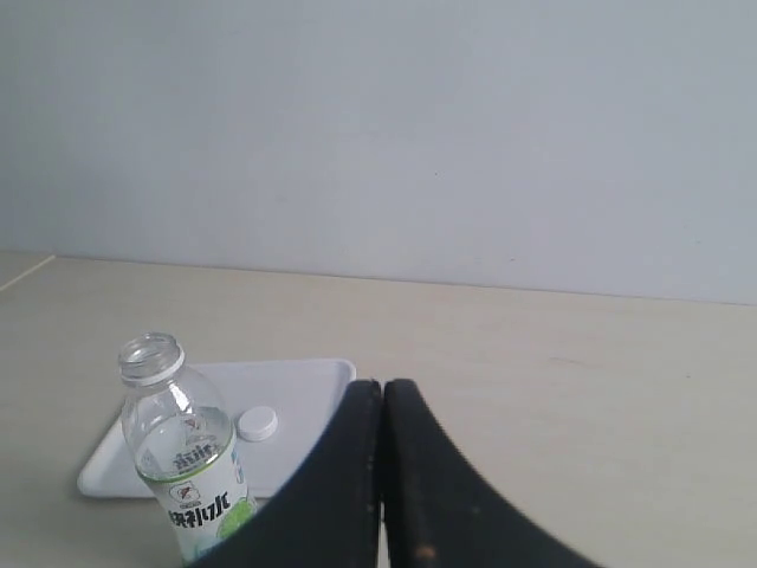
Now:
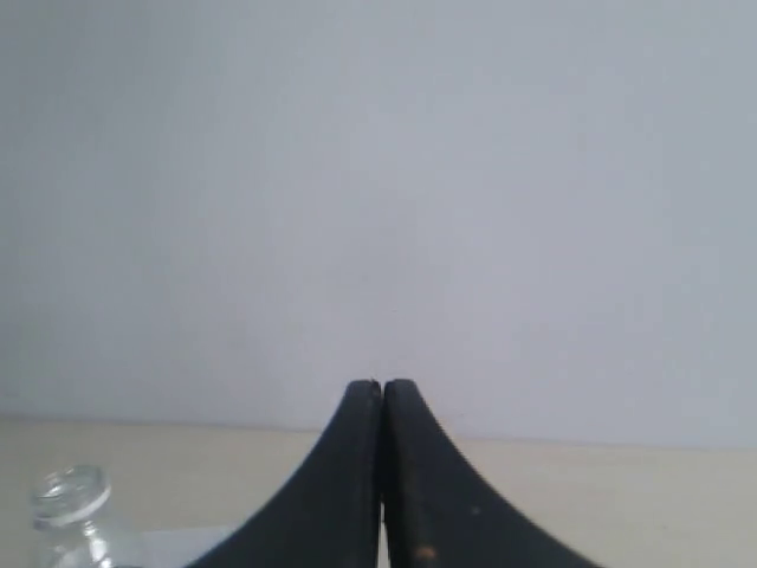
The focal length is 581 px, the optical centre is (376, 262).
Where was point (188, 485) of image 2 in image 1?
[249, 330]
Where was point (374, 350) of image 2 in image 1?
[417, 209]
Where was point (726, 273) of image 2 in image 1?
out of view
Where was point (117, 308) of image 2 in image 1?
[168, 164]
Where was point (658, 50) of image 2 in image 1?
out of view
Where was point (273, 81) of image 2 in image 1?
out of view
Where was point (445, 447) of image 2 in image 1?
on the gripper
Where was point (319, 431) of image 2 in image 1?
[365, 282]
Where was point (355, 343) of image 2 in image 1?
[398, 202]
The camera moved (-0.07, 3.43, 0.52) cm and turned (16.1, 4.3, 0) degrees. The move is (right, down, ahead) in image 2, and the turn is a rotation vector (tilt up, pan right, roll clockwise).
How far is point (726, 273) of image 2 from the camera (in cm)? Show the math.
Same point in image 1: out of view, so can't triangulate
Depth ≈ 63.2 cm
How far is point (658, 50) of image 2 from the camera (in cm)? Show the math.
Same point in image 1: out of view, so can't triangulate
Depth ≈ 57.5 cm
